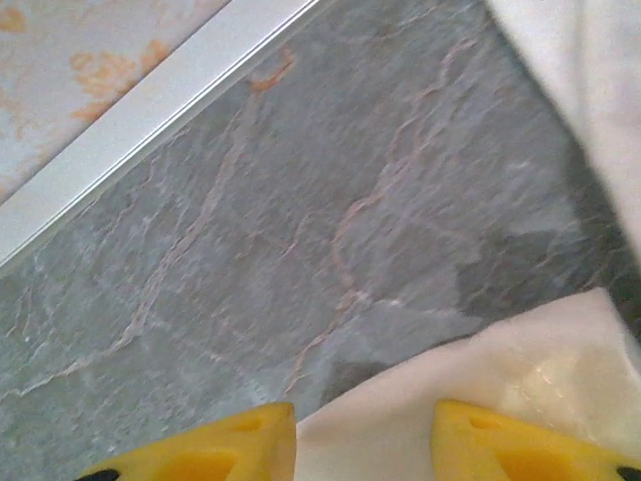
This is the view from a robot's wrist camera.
**Question:** If the end effector wanted to touch the white cloth at (561, 365), how should it shift along each of its own axes? Reply in plain English.
**Answer:** 3.8 cm right, 1.5 cm up and 0.1 cm back to reach the white cloth at (561, 365).

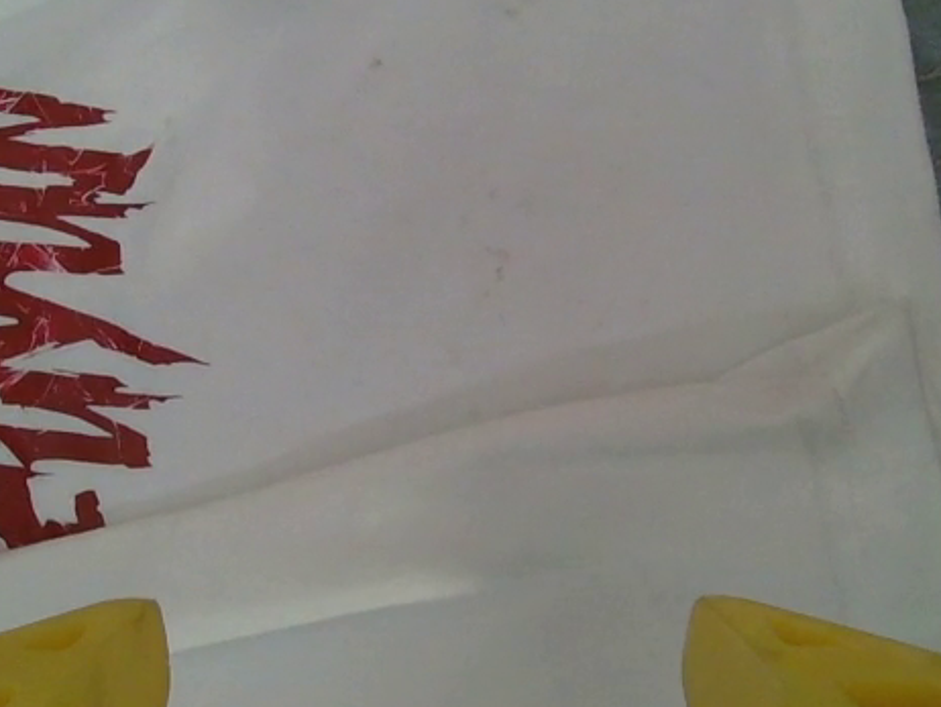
**Question:** If the end effector wanted to touch the white cloth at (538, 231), how should it shift along each of its own axes? Reply in plain English.
**Answer:** 2.6 cm right, 1.5 cm up and 10.3 cm forward to reach the white cloth.

